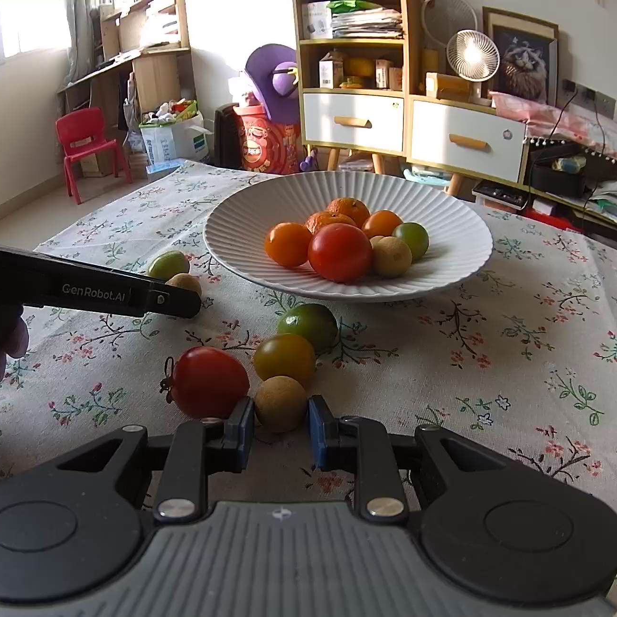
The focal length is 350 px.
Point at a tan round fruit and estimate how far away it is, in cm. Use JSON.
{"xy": [281, 404], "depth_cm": 14.1}
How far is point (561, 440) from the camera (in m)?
0.129
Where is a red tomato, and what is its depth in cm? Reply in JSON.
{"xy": [210, 382], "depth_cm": 15.5}
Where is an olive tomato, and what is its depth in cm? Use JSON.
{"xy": [284, 359], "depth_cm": 16.8}
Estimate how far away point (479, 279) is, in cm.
23.8
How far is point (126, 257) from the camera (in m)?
0.309
